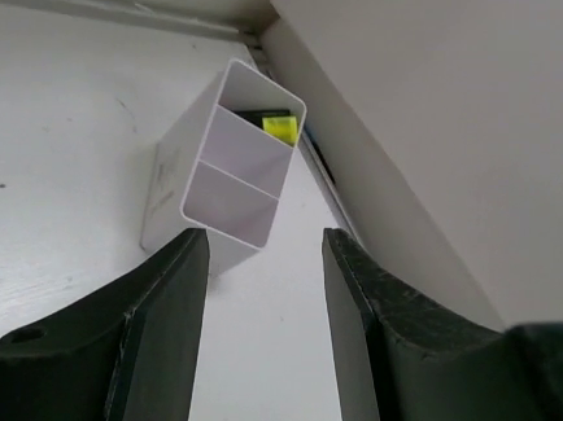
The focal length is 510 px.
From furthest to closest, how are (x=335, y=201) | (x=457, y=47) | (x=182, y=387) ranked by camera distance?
(x=335, y=201) > (x=457, y=47) > (x=182, y=387)

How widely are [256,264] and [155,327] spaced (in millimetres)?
472

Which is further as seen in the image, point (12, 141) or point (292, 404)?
point (292, 404)

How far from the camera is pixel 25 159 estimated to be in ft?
1.411

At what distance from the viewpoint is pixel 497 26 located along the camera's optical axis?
598 millimetres

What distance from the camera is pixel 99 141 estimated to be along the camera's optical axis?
0.492m

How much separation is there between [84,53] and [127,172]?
5.83 inches

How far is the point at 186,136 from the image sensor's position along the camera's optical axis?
1.567 feet

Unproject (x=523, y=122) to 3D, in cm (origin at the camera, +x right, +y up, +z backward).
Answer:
(28.9, 10.5, -59.7)

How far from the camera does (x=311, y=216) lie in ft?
2.206

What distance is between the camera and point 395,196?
2.346 ft

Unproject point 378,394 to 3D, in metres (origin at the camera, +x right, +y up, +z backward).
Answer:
(0.013, -0.024, -0.067)

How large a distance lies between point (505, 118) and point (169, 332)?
0.601m

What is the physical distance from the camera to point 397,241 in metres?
0.727

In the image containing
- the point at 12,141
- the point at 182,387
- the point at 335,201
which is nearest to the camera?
the point at 182,387

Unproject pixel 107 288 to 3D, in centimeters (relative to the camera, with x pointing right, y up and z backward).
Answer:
(-3.4, -1.5, -9.9)

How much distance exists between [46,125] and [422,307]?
1.490ft

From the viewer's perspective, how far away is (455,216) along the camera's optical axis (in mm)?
657

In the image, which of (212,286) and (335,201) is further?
(335,201)

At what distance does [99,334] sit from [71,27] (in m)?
0.553

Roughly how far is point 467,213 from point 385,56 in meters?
0.234

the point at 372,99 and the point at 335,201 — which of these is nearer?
the point at 372,99

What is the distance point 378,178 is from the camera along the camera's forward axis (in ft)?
2.387
